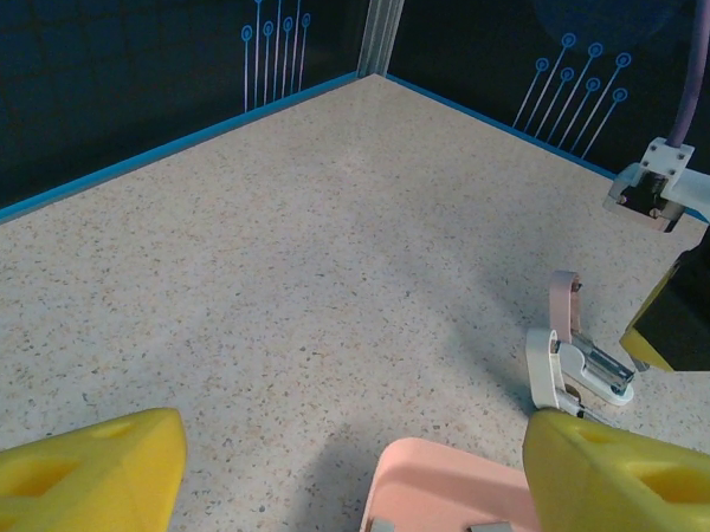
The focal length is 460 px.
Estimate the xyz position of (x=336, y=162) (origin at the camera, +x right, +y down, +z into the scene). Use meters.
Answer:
(-0.021, -0.117, 0.522)

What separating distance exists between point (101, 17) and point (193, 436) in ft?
1.160

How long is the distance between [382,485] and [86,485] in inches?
9.15

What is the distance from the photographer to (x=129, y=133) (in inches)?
18.26

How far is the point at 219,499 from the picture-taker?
24.7 centimetres

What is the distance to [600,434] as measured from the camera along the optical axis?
0.078m

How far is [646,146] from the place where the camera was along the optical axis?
2.053ft

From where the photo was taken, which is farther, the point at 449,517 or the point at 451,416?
the point at 451,416

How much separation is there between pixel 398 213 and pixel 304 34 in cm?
31.5

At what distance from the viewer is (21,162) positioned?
0.387 metres

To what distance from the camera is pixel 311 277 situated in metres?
0.384

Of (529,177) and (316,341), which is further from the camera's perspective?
(529,177)

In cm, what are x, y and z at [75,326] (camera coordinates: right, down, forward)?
(-18.9, 4.1, 30.6)

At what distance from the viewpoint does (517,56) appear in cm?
65.9

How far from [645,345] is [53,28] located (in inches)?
19.34

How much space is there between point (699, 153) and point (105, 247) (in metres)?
0.698

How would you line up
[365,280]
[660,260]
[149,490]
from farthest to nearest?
[660,260]
[365,280]
[149,490]

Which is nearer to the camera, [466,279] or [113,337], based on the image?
[113,337]

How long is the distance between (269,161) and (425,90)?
37.2 centimetres

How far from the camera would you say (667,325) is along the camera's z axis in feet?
0.908

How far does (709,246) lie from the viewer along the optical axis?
0.873 feet

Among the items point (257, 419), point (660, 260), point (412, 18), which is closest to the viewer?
point (257, 419)

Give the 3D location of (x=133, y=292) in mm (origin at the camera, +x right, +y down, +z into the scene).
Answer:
(-164, 20, 336)
